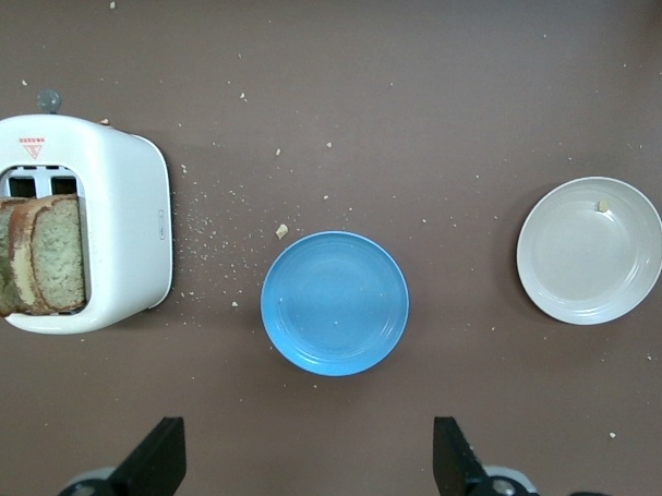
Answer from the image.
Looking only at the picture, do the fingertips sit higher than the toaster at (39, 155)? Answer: No.
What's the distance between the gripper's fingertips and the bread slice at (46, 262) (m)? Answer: About 0.336 m from the bread slice at (46, 262).
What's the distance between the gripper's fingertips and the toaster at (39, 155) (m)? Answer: About 0.409 m from the toaster at (39, 155).
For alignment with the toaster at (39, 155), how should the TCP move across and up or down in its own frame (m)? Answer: Move the gripper 0.280 m left and 0.149 m up.
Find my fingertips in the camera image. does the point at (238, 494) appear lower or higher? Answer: The point at (238, 494) is lower in the camera image.
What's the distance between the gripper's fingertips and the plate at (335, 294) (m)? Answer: About 0.421 m from the plate at (335, 294).
